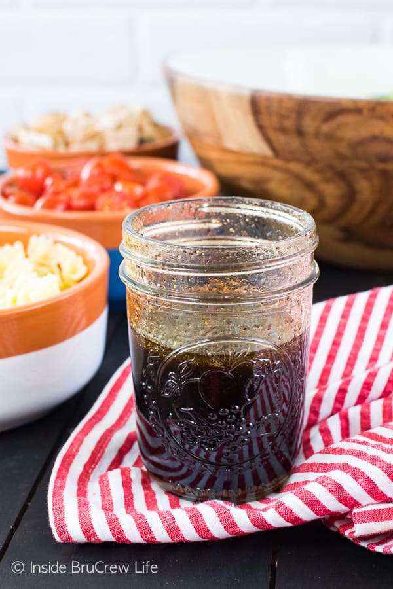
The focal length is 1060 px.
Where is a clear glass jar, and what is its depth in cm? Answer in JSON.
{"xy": [219, 341], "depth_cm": 37.3}
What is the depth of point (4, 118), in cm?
92.0
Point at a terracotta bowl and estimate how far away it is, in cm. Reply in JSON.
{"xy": [69, 156], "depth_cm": 70.2}
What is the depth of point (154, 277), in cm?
37.4
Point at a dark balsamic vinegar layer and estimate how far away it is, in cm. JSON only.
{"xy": [219, 414], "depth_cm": 38.0}
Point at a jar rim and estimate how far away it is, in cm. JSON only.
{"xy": [225, 201], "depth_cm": 41.9}
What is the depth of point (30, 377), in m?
0.426
